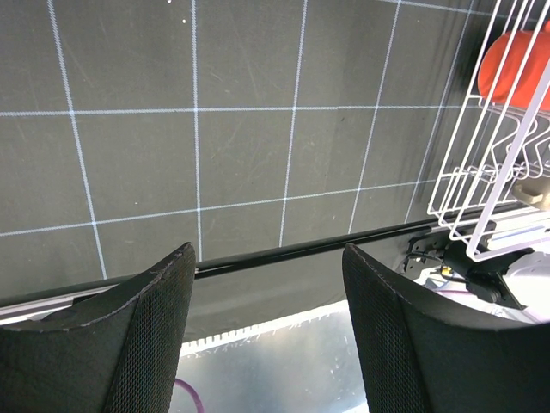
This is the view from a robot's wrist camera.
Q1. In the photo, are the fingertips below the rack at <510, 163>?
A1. yes

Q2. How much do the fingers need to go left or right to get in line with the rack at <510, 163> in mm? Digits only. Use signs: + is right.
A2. 262

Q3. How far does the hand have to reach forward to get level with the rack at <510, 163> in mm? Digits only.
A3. 187

